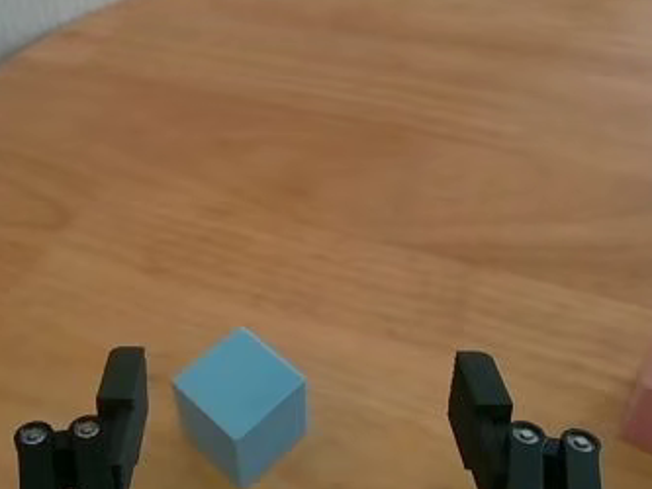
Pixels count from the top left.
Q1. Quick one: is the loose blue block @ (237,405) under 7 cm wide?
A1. yep

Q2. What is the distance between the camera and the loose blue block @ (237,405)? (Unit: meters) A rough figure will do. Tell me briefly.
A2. The loose blue block @ (237,405) lies at roughly 0.23 m from the camera.

